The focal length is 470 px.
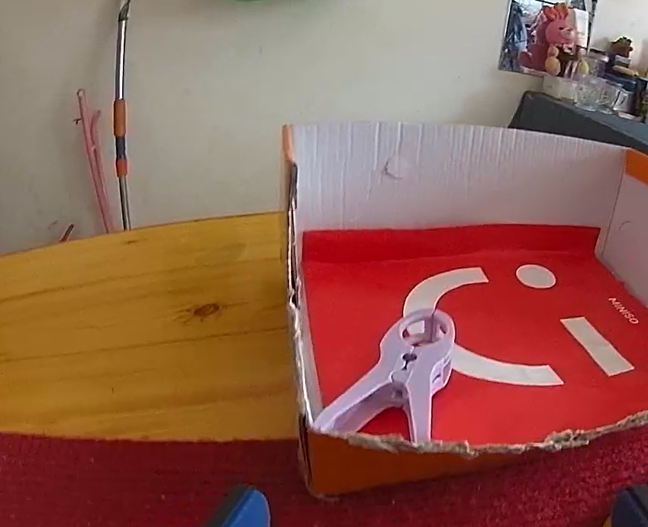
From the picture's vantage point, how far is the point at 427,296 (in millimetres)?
321

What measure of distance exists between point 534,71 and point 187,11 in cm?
100.9

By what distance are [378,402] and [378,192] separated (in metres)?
0.177

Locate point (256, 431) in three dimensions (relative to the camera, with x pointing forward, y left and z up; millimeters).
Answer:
(225, 37, -82)

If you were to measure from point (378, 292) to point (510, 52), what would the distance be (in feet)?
4.021

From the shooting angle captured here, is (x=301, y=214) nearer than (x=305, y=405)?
No

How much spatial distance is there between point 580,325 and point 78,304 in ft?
1.262

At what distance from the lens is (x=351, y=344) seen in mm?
276

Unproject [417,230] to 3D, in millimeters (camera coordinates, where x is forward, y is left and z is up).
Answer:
(357, -71, 26)

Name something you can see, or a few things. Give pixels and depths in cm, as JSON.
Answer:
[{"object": "wooden table", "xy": [93, 321], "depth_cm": 32.5}, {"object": "lilac clothes clamp", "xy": [403, 370], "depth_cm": 22.1}, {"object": "open cardboard box", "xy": [514, 192], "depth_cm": 35.3}]

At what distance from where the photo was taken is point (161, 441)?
8.53 inches

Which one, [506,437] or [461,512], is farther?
[506,437]

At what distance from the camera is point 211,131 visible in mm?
1276

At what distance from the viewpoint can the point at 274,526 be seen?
172mm

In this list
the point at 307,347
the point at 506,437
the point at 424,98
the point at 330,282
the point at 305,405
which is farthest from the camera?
the point at 424,98

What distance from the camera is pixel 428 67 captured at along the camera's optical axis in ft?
4.092

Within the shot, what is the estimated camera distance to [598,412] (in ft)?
0.688

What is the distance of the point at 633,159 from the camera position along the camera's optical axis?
1.060 feet
